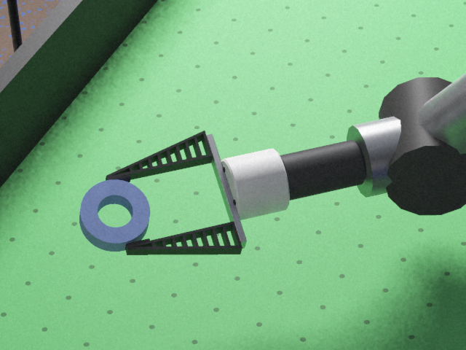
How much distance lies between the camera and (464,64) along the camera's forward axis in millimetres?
1994

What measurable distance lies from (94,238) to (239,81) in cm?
39.4

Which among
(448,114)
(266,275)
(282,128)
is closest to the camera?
(448,114)

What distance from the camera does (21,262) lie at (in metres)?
1.79

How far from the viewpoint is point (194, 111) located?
194.9cm

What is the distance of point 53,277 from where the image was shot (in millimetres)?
1774

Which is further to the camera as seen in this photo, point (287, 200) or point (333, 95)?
point (333, 95)

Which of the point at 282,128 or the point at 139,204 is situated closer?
the point at 139,204

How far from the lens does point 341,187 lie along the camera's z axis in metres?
1.70

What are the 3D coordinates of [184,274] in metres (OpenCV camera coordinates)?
(-0.047, 0.096, 1.772)

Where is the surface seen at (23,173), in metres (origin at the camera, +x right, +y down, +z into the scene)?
(-0.214, -0.002, 1.884)

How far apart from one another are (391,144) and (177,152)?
197 mm

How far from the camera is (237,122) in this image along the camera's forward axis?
1.93m

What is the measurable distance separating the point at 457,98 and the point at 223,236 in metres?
0.24

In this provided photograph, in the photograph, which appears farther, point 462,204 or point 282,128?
point 282,128

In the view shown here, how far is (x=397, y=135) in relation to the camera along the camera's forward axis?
169.5cm

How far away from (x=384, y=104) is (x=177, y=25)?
1.267ft

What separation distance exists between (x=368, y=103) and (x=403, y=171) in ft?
0.89

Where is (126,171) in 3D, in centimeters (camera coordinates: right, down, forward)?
(-9.8, -0.3, 168.4)

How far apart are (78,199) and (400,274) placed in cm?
33.6

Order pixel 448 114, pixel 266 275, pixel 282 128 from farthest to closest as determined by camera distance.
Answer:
1. pixel 282 128
2. pixel 266 275
3. pixel 448 114

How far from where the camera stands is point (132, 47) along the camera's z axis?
6.664ft

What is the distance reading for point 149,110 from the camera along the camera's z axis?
195.1 cm
